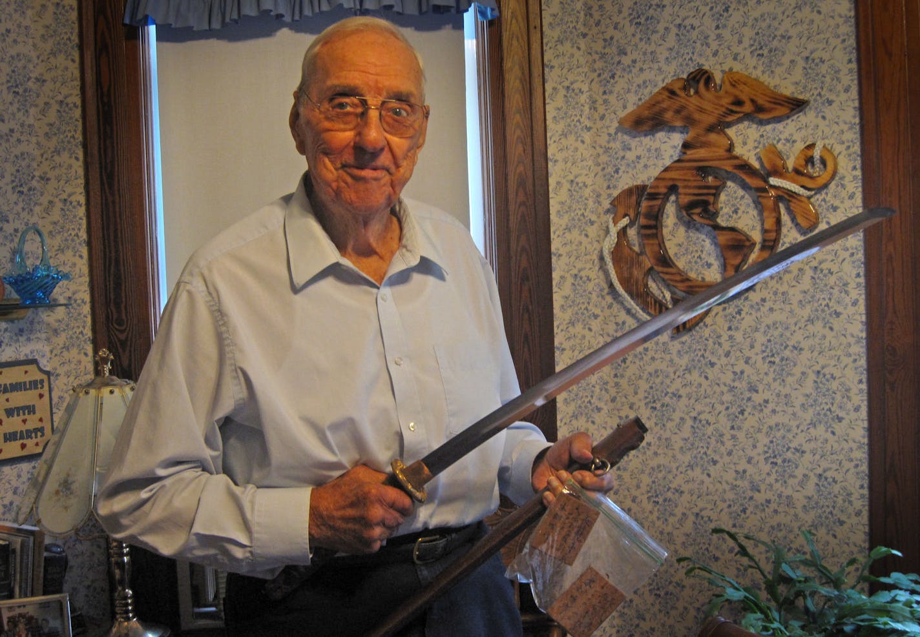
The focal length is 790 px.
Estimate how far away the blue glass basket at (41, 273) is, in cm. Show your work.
Edges: (34, 224), (24, 304)
Actual span ~ 22.1 cm
Span in pixels = sqrt((34 - 24)**2 + (304 - 224)**2) = 81 px
Depth = focal length * actual span / span in pixels = 790 * 22.1 / 81 = 215.5 cm
